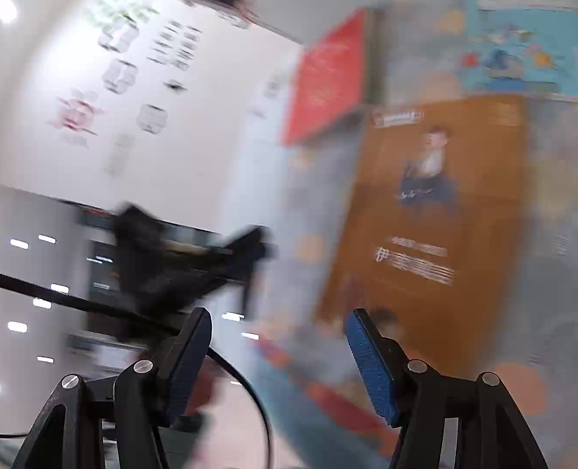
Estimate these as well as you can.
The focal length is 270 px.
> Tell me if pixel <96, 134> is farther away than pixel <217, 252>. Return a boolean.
true
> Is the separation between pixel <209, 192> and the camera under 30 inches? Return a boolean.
false
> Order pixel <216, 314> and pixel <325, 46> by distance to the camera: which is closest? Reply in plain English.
Of pixel <216, 314> and pixel <325, 46>, nearest the camera position is pixel <325, 46>.
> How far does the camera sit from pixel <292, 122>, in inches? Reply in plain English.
Pixel <292, 122> lies at roughly 15.2 inches from the camera.
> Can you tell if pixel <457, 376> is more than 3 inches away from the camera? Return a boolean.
true
